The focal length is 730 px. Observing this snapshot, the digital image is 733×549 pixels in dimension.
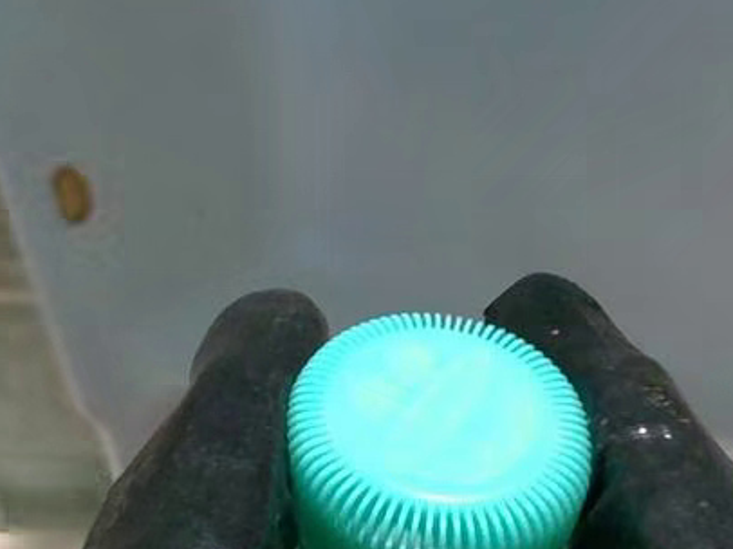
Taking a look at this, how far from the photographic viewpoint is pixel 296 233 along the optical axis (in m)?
0.222

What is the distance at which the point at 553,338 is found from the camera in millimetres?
79

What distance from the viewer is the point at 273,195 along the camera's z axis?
21.5 centimetres

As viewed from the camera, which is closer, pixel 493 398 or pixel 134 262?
pixel 493 398

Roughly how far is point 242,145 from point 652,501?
0.164 metres

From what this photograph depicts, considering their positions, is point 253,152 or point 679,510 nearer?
point 679,510

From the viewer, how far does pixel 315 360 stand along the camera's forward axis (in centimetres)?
7.2

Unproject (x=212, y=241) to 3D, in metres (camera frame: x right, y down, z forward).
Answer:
(-0.044, -0.010, 0.204)

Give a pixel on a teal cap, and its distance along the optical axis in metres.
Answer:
[437,459], 0.063 metres

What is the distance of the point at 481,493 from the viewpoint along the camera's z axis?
61mm

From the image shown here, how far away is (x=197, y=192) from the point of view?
19.6 cm

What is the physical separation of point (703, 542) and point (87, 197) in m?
0.157

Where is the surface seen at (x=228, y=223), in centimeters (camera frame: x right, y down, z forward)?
(-4.0, -1.5, 20.7)

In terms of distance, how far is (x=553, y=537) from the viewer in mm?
63

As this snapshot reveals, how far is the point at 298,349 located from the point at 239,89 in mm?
134

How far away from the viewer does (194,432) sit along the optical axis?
6.3 cm

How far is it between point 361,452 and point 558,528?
1.8cm
